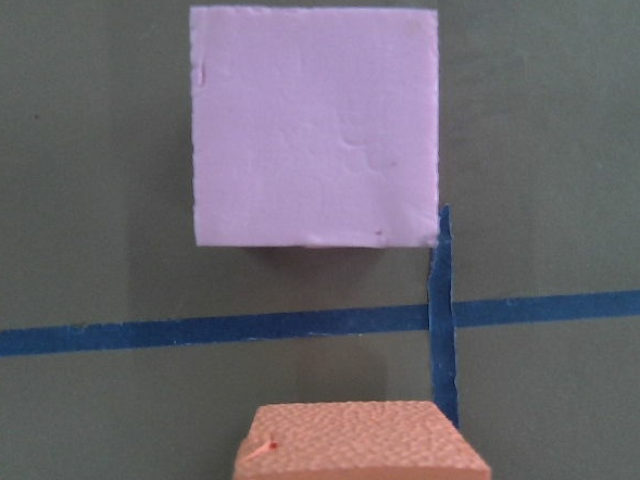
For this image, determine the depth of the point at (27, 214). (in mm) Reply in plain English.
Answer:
Estimated at 181 mm.
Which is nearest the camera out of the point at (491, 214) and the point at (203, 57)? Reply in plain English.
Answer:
The point at (203, 57), it seems.
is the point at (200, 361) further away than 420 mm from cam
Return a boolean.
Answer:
false
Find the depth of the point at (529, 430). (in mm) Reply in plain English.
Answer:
Approximately 193 mm.
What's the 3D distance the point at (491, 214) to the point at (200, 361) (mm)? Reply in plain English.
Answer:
Looks like 122 mm.
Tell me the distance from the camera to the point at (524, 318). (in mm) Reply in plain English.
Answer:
About 192 mm from the camera.
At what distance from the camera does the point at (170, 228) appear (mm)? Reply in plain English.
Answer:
184 mm.
